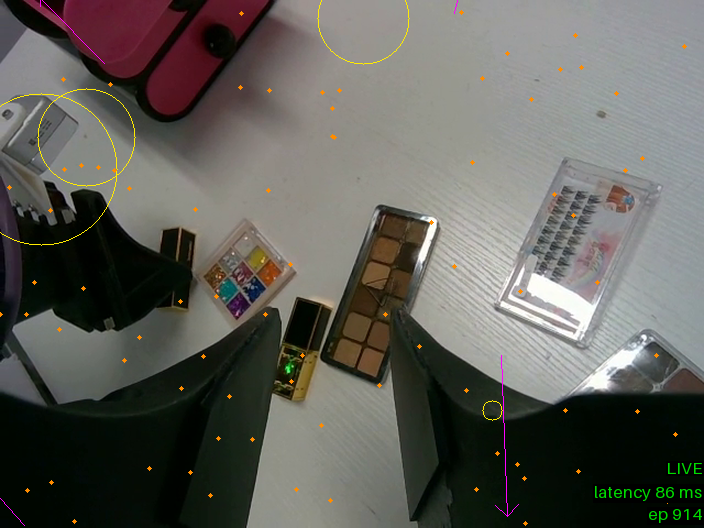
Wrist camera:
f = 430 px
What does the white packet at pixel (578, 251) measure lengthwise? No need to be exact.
about 5 inches
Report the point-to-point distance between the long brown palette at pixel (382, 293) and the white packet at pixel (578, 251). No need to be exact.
about 5 inches
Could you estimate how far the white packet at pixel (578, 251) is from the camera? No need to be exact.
about 12 inches
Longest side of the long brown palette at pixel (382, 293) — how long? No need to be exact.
about 5 inches
